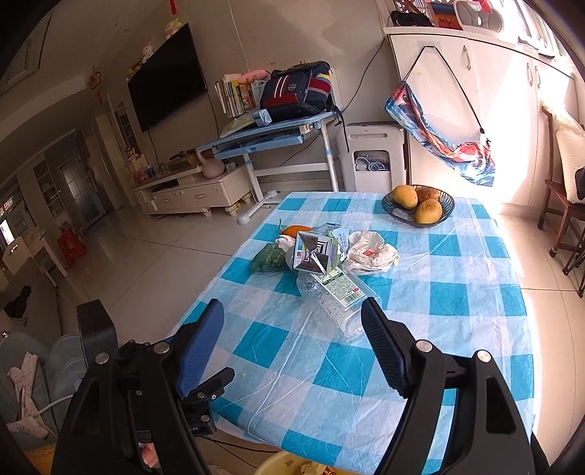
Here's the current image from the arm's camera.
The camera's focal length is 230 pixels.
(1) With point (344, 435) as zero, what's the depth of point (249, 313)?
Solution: Close to 15.6 centimeters.
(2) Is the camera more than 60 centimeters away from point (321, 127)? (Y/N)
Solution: Y
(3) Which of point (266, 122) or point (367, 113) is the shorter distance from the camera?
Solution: I'd say point (266, 122).
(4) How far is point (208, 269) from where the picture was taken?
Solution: That's 118.3 centimeters.
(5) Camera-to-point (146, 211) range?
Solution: Roughly 227.6 centimeters.
